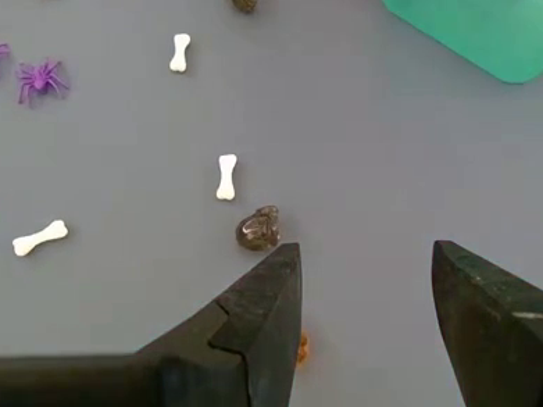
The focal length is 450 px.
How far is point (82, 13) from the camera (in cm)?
27.6
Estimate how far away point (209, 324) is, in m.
0.07
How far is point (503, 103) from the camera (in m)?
0.26
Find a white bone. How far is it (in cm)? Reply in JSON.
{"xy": [56, 229], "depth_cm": 22.2}
